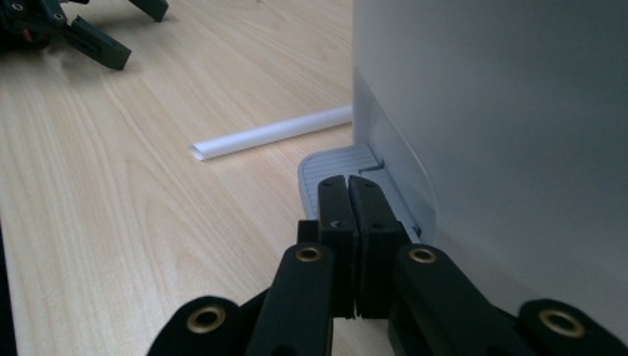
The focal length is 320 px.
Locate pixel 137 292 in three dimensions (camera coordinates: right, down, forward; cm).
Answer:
(-8.0, 5.2, 14.5)

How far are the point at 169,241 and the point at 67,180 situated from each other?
0.285ft

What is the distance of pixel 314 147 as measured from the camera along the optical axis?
20.2 centimetres

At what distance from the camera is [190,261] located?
15.4 centimetres

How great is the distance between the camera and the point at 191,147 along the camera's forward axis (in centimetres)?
20.3

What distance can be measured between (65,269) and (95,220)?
0.091 ft

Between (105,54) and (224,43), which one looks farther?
(224,43)

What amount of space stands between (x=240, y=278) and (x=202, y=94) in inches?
6.15

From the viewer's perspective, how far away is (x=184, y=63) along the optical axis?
0.914ft

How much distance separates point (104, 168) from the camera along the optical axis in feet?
0.65

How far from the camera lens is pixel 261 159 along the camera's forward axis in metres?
0.20

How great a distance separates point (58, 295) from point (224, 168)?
0.10m

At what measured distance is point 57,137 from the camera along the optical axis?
0.720 feet

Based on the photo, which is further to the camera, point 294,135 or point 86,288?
point 294,135

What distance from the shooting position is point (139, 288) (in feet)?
0.48

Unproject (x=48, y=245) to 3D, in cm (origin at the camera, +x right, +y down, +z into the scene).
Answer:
(-13.5, 3.5, 16.3)

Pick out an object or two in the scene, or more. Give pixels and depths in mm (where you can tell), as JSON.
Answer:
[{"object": "grey pedal", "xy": [333, 168]}, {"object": "white strip", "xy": [270, 134], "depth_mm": 202}]

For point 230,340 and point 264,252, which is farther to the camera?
point 264,252
